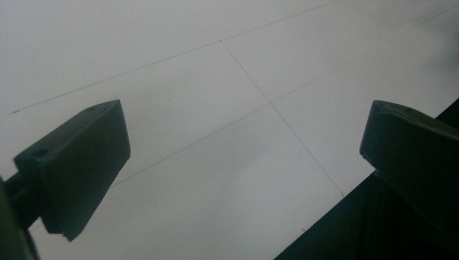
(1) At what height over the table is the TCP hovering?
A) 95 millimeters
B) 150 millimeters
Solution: A
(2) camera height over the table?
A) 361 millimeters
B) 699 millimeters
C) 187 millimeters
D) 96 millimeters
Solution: C
